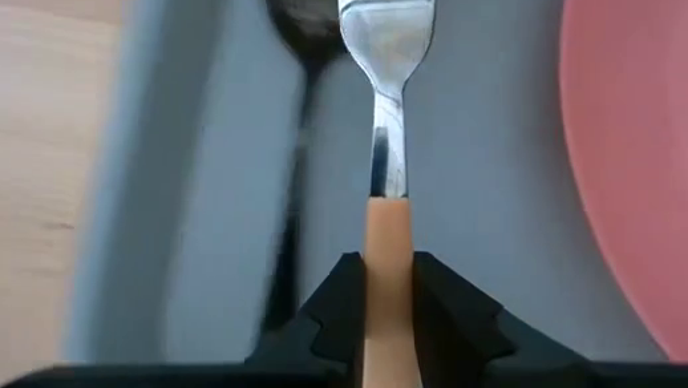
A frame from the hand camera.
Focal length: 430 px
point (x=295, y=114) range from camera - 150 mm.
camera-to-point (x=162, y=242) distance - 145 mm.
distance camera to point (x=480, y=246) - 141 mm.
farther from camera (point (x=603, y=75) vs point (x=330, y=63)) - Point (x=330, y=63).
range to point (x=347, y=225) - 145 mm.
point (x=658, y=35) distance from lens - 130 mm.
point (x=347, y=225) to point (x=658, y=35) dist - 113 mm.
